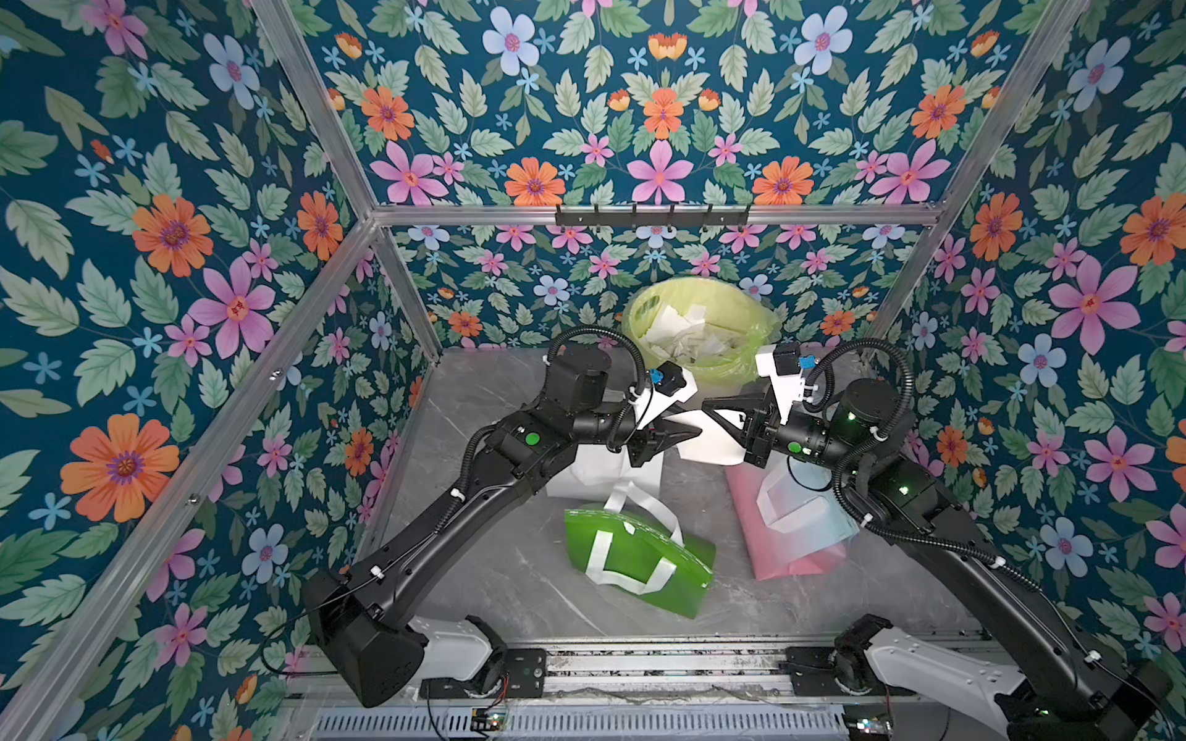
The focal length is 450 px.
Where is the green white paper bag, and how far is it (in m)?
(634, 543), 0.690 m
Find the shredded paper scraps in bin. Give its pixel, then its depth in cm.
(690, 338), 102.3 cm
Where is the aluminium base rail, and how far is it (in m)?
(705, 674), 0.762 m
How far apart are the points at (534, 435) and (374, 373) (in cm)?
69.4
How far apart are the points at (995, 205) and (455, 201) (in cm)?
105.0
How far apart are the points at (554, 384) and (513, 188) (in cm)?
58.9
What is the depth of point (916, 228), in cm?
98.8
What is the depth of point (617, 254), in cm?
104.8
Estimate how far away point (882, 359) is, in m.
1.21
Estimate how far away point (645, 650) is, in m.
0.79
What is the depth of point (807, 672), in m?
0.75
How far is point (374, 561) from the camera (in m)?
0.42
